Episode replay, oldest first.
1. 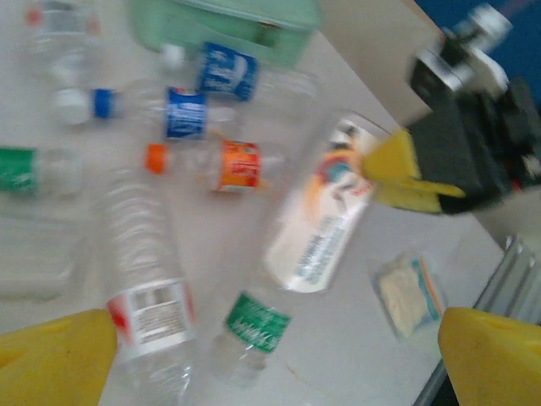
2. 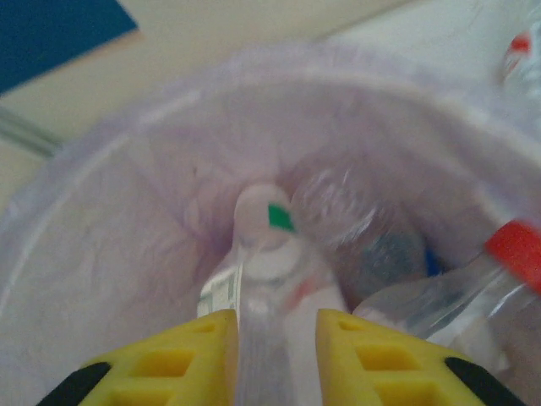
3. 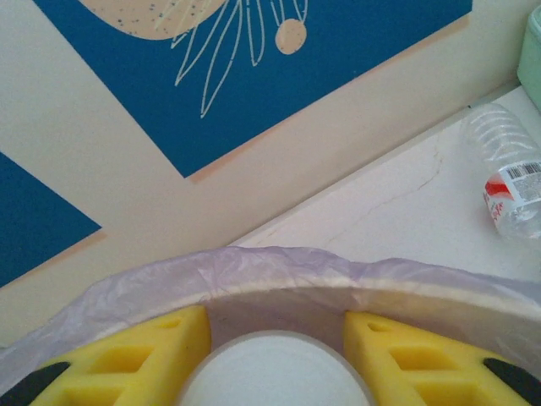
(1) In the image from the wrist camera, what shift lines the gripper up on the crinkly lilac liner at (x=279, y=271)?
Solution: Go 0.001 metres to the right and 0.021 metres up.
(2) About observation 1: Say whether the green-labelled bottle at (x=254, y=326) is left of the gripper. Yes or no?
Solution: Yes
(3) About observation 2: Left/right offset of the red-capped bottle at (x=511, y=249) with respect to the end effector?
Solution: I'd say 0.094 metres to the right.
